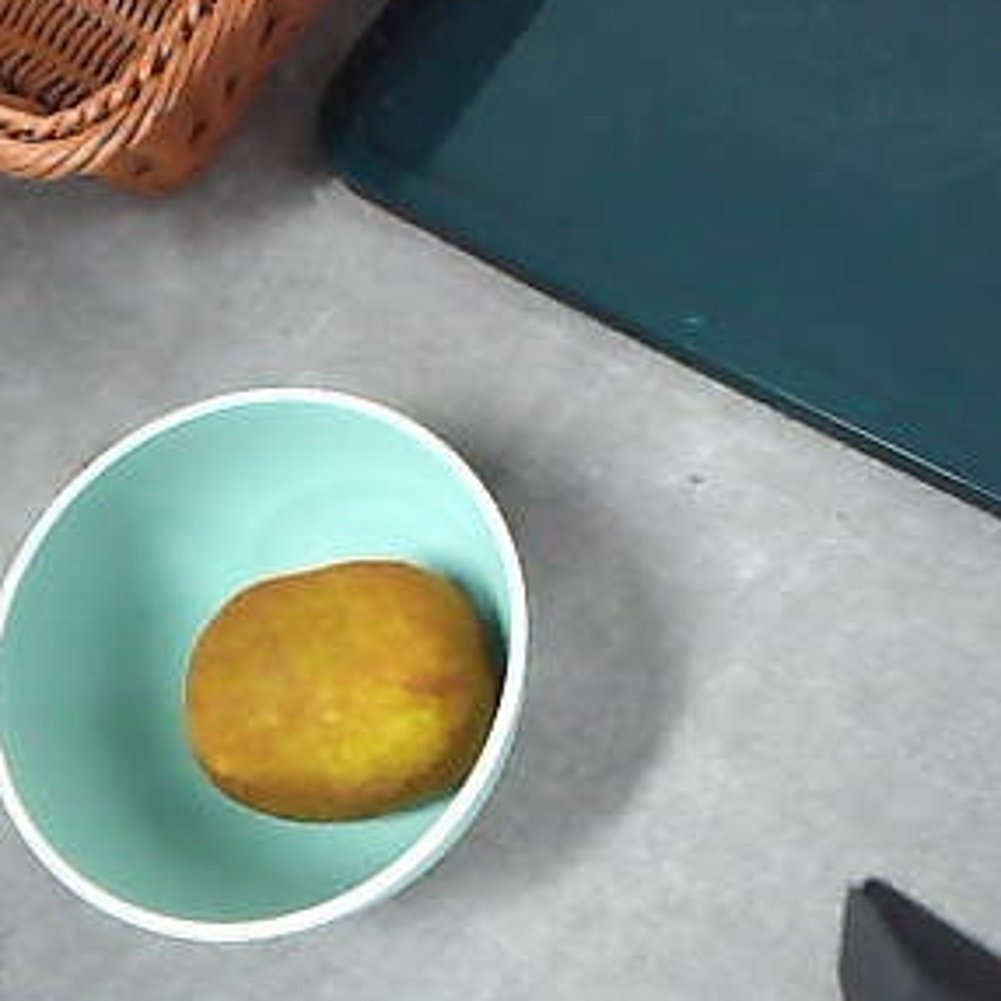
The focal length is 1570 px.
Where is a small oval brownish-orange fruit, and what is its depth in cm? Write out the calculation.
Pixel: (341, 691)
Opposite edges: (344, 561), (344, 820)
Span in pixels = 820 - 561 = 259 px
Physical span ≈ 5.6 cm
Depth = focal length * physical span / span in pixels = 1570 * 5.6 / 259 = 33.9 cm
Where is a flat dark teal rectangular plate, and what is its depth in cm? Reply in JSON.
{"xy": [953, 183], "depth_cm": 38.3}
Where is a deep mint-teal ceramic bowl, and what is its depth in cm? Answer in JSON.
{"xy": [92, 652], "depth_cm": 35.3}
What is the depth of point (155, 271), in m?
0.44
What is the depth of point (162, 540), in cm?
36.7
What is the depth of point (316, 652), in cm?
33.5
